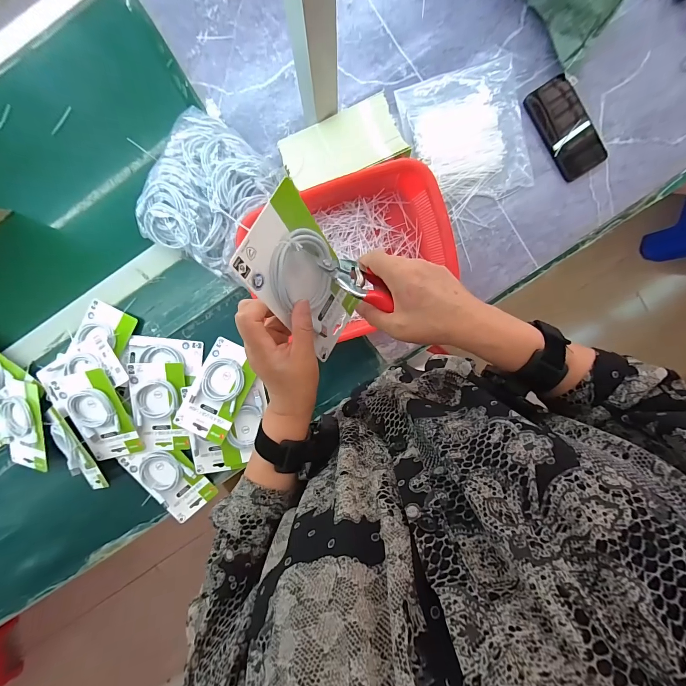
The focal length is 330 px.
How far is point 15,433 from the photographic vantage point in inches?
25.72

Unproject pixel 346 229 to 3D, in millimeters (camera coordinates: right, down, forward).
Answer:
(5, -202, 593)

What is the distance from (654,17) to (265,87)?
0.700 meters

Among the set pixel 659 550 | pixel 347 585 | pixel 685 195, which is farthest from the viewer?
pixel 685 195

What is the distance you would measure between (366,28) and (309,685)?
855 millimetres

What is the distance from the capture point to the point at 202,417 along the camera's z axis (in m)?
0.626

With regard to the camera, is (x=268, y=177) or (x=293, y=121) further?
(x=293, y=121)

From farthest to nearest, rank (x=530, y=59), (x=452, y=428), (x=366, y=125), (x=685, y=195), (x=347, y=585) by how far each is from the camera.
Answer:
(x=685, y=195) → (x=530, y=59) → (x=366, y=125) → (x=452, y=428) → (x=347, y=585)

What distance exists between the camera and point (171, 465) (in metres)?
0.666

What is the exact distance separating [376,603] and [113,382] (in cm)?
61.0

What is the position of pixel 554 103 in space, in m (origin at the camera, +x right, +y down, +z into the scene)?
(0.369, -0.419, 0.583)

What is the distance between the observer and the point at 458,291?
302mm

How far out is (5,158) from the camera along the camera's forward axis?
2.205ft

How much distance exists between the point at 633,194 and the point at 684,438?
1.993 ft

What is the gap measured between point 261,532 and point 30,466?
25.45 inches

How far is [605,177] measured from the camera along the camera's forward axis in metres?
0.612

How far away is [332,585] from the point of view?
0.638 feet

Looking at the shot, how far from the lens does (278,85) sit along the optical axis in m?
0.607

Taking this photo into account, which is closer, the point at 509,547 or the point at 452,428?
the point at 509,547

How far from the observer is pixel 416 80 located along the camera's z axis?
601 millimetres

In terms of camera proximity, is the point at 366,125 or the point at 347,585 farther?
the point at 366,125

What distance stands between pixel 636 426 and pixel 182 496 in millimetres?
736

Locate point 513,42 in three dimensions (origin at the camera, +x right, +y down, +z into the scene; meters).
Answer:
(0.302, -0.532, 0.590)
